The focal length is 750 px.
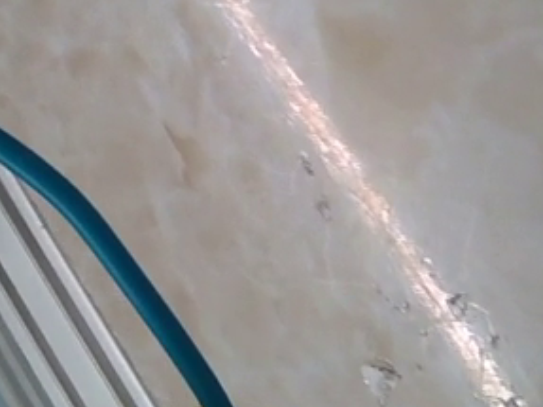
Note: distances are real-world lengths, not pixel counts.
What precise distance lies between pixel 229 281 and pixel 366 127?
0.084m

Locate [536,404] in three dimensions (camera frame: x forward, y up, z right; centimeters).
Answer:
(24.3, -6.4, 8.4)

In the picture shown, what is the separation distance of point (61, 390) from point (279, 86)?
18.7 cm

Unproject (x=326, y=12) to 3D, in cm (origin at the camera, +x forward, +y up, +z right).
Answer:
(24.7, 6.4, 1.8)

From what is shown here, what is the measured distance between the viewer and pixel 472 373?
25.1 centimetres

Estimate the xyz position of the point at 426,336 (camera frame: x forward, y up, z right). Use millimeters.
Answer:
(256, -45, 52)

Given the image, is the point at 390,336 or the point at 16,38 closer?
the point at 390,336

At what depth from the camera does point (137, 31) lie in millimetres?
285

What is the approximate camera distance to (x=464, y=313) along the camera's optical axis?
248mm

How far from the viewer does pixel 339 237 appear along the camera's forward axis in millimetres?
263

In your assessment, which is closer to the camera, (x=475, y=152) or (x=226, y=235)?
(x=475, y=152)

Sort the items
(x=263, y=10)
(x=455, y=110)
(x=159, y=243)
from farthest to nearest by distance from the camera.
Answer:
(x=159, y=243), (x=263, y=10), (x=455, y=110)

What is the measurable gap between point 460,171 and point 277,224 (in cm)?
7.1

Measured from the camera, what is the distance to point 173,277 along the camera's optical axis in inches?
11.94

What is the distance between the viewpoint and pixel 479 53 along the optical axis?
0.227 m

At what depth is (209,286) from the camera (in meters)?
0.296

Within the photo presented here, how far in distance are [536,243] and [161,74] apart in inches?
5.80

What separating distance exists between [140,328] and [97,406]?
1.96 inches

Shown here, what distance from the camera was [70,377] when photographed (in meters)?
0.344

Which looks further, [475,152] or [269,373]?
[269,373]

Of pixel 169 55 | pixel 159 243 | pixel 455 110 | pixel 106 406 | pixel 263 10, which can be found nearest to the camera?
pixel 455 110

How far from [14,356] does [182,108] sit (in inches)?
6.52

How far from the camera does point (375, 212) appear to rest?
0.836ft
